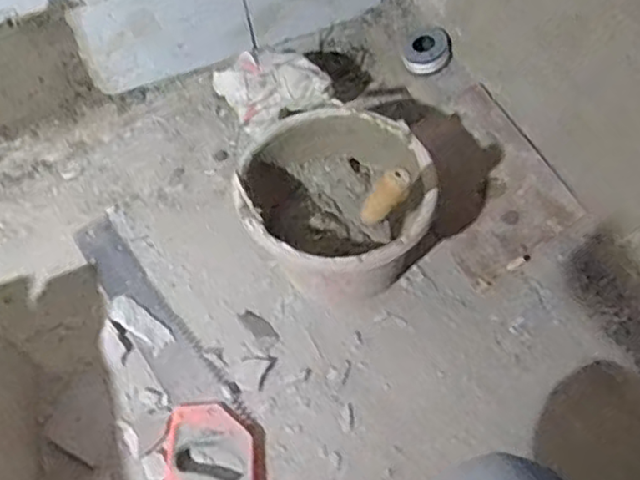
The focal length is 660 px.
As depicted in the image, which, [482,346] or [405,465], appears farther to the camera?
[482,346]

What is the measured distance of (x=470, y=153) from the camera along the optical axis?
1.093 meters

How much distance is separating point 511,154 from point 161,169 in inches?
24.18

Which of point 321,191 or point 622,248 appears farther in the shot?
point 321,191

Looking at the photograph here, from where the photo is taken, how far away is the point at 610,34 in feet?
2.456

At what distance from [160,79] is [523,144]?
2.277ft

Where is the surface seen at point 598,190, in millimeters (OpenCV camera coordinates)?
(403, -72, 942)

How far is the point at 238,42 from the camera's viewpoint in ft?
4.162

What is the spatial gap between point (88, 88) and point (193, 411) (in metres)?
0.663

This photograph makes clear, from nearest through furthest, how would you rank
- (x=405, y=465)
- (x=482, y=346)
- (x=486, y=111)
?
(x=405, y=465)
(x=482, y=346)
(x=486, y=111)

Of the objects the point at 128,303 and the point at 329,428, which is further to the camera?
the point at 128,303

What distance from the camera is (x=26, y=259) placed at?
1.103m

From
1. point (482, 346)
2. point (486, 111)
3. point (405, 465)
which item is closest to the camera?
point (405, 465)

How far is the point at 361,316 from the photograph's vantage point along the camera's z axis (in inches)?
39.02

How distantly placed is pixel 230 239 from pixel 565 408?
0.562 m

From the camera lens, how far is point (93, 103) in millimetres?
1250

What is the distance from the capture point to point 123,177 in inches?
46.88

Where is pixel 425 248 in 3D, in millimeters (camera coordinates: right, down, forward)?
(167, 12, 1035)

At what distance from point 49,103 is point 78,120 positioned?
0.059 m

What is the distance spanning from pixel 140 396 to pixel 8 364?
180 mm

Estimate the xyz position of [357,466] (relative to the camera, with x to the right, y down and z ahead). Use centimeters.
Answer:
(4.9, 29.0, 86.7)

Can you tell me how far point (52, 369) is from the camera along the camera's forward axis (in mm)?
972

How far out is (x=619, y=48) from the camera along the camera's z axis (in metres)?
0.742
